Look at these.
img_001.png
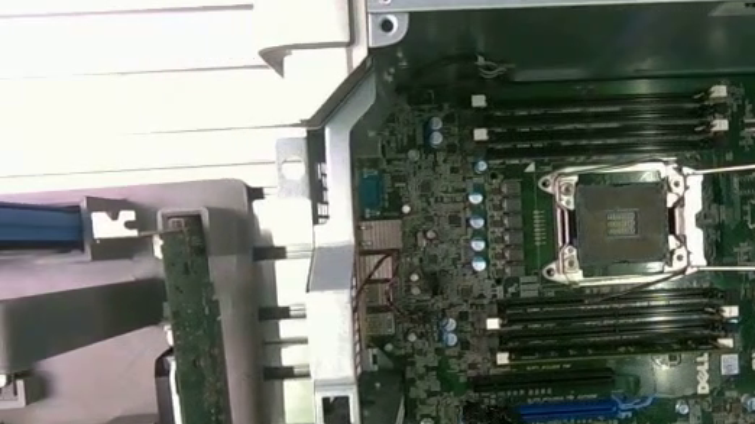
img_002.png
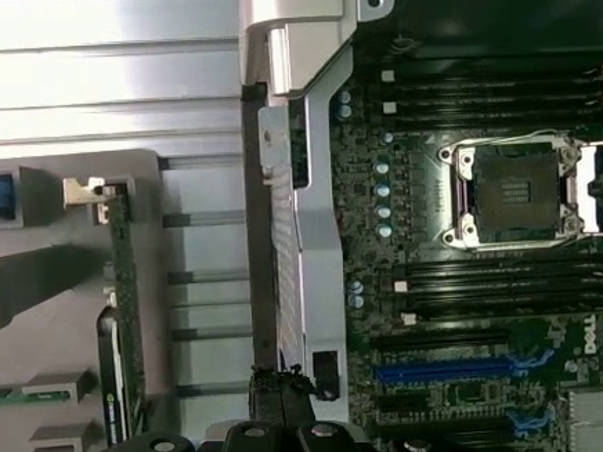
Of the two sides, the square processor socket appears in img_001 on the right.
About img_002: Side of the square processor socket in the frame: right.
